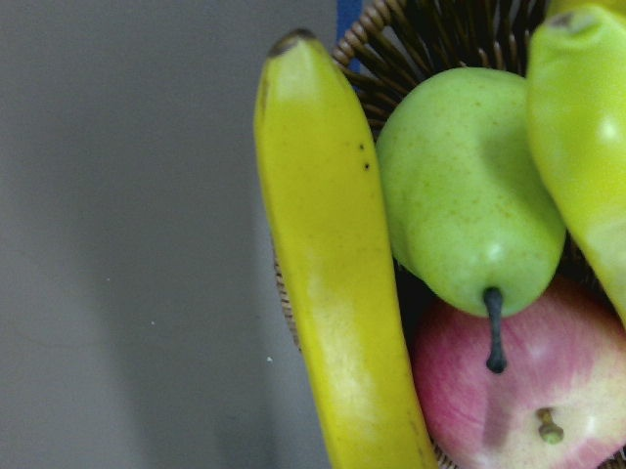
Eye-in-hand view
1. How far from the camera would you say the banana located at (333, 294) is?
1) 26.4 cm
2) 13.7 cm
2
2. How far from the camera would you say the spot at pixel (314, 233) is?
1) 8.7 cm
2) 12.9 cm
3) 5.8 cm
2
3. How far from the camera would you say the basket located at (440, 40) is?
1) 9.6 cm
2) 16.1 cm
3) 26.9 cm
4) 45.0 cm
2
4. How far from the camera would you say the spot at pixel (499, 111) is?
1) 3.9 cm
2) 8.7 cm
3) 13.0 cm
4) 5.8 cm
3
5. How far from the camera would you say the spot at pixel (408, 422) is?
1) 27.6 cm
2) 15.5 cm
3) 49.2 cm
2
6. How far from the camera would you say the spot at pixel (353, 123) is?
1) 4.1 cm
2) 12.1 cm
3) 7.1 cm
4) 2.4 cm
2
